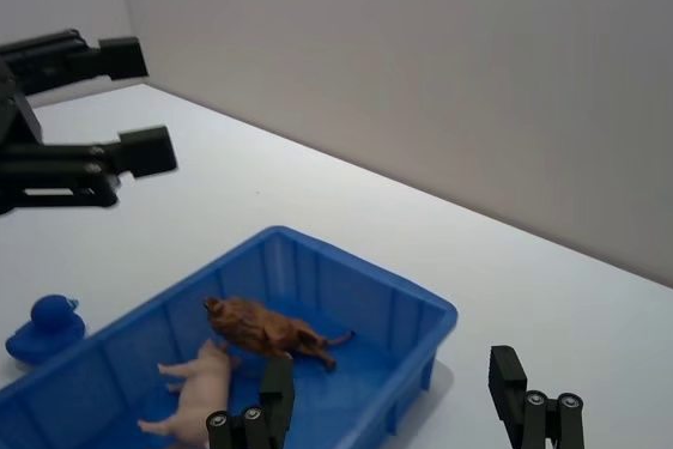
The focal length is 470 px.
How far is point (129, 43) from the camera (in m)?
0.232
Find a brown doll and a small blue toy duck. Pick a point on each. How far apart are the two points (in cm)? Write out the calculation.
Brown doll: at (266, 329), depth ~ 32.8 cm
Small blue toy duck: at (44, 327), depth ~ 35.2 cm
Offset in the image plane ~ 17.3 cm
Depth offset = 35.2 - 32.8 = 2.4 cm
Total distance = sqrt(offset in the image plane**2 + depth offset**2) = sqrt(17.3**2 + 2.4**2) = 17.5 cm
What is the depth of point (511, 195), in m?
0.548
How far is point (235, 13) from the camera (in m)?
0.664
